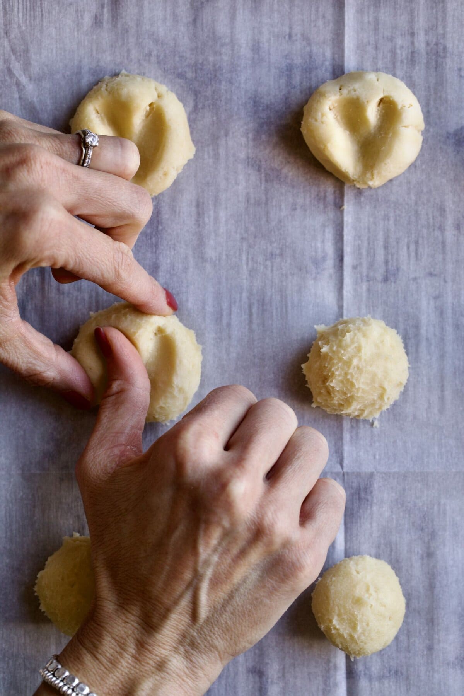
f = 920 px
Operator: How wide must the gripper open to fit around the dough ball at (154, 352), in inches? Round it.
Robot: ~2 inches
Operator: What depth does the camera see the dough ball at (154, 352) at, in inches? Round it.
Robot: ~15 inches
